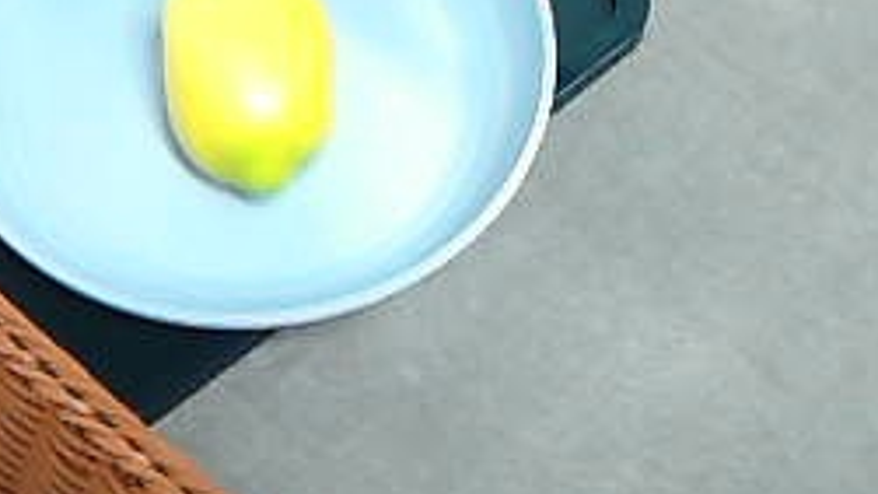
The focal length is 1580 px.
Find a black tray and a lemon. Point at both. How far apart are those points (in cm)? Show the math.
Black tray: at (152, 362), depth: about 50.4 cm
Lemon: at (246, 12), depth: about 50.6 cm
Gap in the image plane: about 11.6 cm
Depth gap = 50.6 - 50.4 = 0.2 cm
Total distance = sqrt(gap in the image plane^2 + depth gap^2) = sqrt(11.6^2 + 0.2^2) = 11.6 cm
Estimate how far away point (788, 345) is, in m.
0.512
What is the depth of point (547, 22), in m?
0.539
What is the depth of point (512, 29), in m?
0.548
